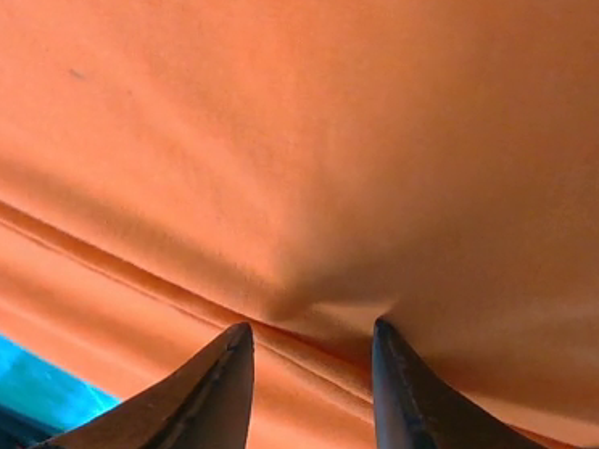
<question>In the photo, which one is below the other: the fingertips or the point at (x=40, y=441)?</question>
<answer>the point at (x=40, y=441)</answer>
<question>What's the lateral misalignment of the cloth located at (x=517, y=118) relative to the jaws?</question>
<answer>3.0 cm to the right</answer>
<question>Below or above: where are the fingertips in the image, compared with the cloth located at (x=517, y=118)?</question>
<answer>below</answer>
